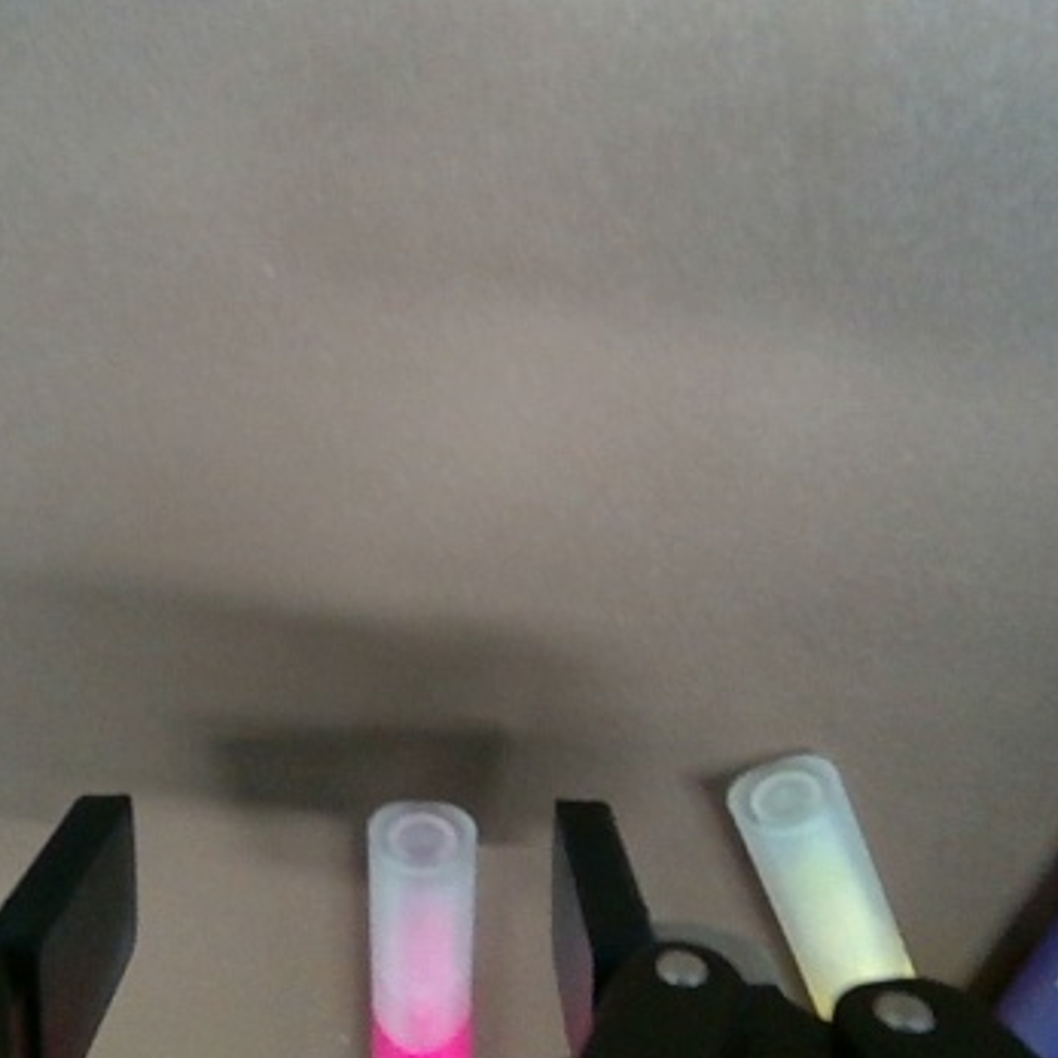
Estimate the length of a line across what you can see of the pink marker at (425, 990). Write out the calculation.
Actual size ~ 1.5 cm
Endpoints: (370, 990), (471, 990)
Size in pixels = 471 - 370 = 101 px
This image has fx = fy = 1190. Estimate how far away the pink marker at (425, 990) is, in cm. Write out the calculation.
Distance from the camera = focal length * actual size / size in pixels = 1190 * 1.5 / 101 = 17.7 cm
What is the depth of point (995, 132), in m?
0.131
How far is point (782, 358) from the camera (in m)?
0.143
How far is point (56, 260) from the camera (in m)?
0.144
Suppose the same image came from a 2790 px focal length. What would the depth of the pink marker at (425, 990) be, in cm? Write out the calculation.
Distance from the camera = focal length * actual size / size in pixels = 2790 * 1.5 / 101 = 41.4 cm
